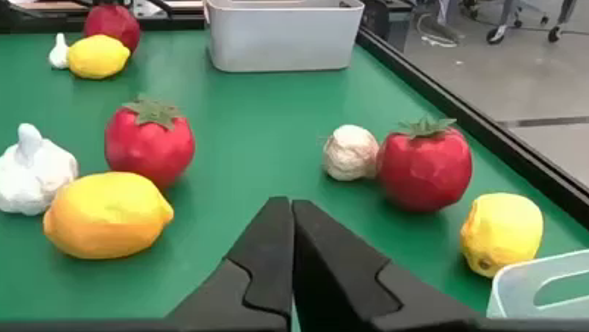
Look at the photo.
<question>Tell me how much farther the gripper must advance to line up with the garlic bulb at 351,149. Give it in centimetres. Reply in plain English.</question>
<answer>The approach depth from the fingertips to the garlic bulb at 351,149 is about 25.6 cm.</answer>
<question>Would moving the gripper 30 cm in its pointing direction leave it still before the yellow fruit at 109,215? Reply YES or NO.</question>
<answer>NO</answer>
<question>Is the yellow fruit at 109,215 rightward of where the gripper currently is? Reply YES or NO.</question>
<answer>NO</answer>
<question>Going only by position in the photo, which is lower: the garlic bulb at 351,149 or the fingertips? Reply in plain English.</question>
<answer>In the photo, the fingertips appear lower than the garlic bulb at 351,149.</answer>
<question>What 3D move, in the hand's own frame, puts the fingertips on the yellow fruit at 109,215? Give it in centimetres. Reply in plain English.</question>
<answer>The hand-frame displacement from the fingertips to the yellow fruit at 109,215 is 9.3 cm left, 8.9 cm down and 15.7 cm forward.</answer>
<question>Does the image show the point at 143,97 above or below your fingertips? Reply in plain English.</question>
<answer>The point at 143,97 appears above the fingertips in the image.</answer>
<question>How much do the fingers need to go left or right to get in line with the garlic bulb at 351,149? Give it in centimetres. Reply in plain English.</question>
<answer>The lateral move that lines the hand up with the garlic bulb at 351,149 is 7.3 cm right.</answer>
